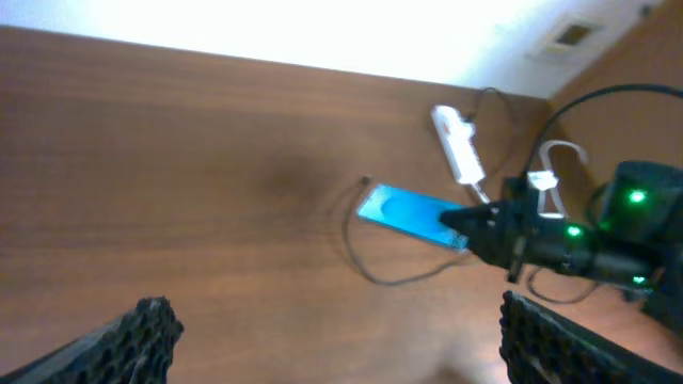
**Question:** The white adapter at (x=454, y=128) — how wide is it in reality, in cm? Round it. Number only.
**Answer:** 7

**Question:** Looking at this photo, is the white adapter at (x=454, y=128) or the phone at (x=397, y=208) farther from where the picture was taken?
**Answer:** white adapter

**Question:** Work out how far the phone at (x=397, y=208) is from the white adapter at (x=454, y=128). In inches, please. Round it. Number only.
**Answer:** 16

